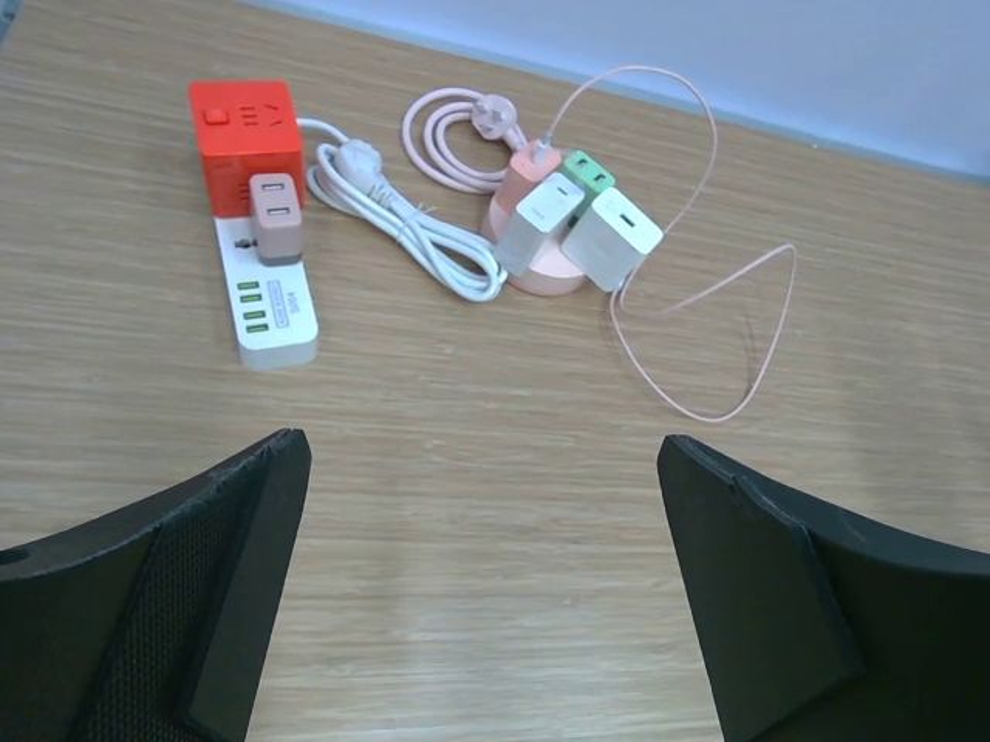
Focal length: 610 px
The fingertips would draw even with the green plug after a forward move of 32.3 centimeters.
For the fingers to line up with the green plug, the hand should shift 7.0 centimeters to the right.
